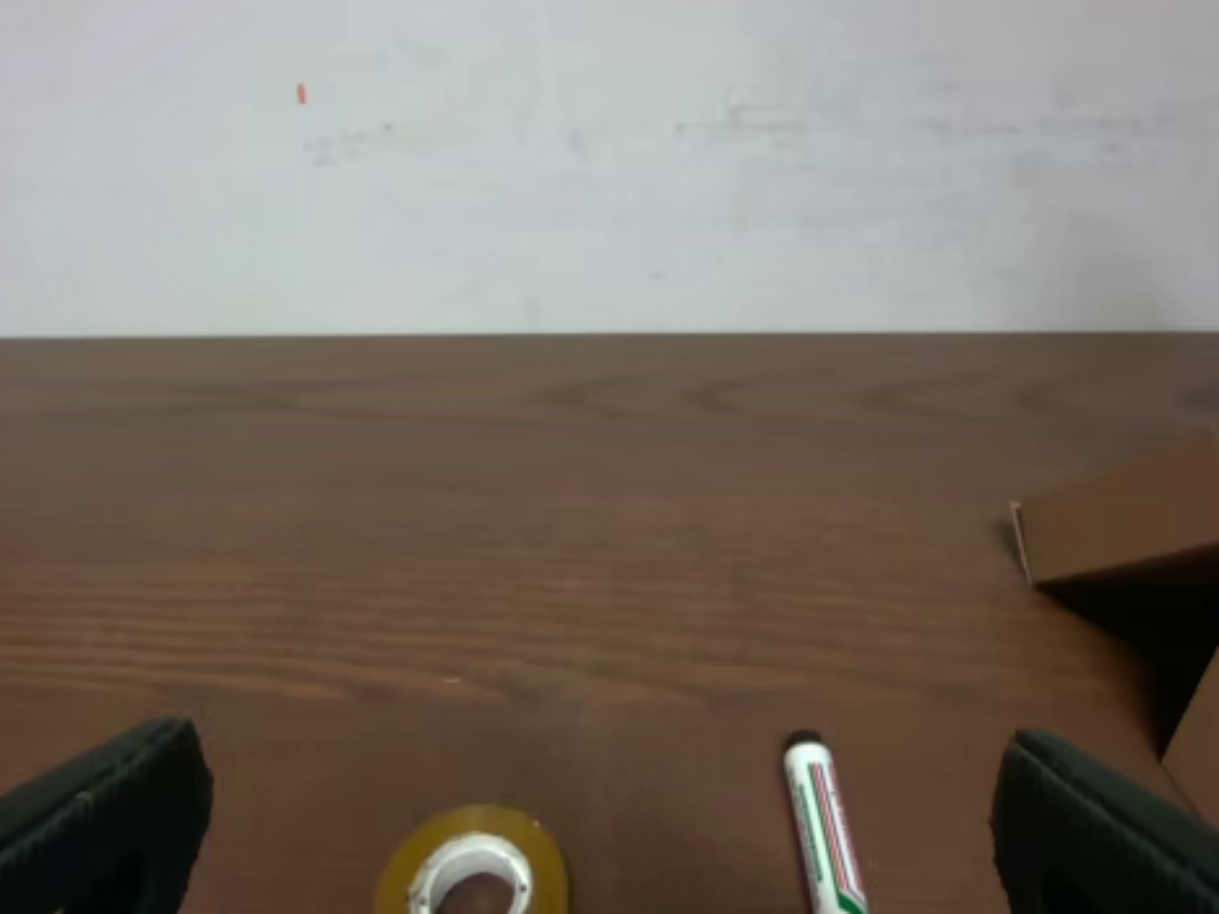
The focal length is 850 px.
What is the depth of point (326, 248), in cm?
57.2
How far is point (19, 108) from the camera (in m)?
0.531
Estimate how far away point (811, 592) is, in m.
0.372
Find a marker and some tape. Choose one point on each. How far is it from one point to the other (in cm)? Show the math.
Marker: pixel (808, 764), depth ≈ 27.5 cm
Tape: pixel (485, 837), depth ≈ 25.2 cm
Difference across the image ≈ 10.3 cm
Depth difference = 27.5 − 25.2 = 2.3 cm
Straight-line distance = √(difference across the image² + depth difference²) = √(10.3² + 2.3²) = 10.6 cm
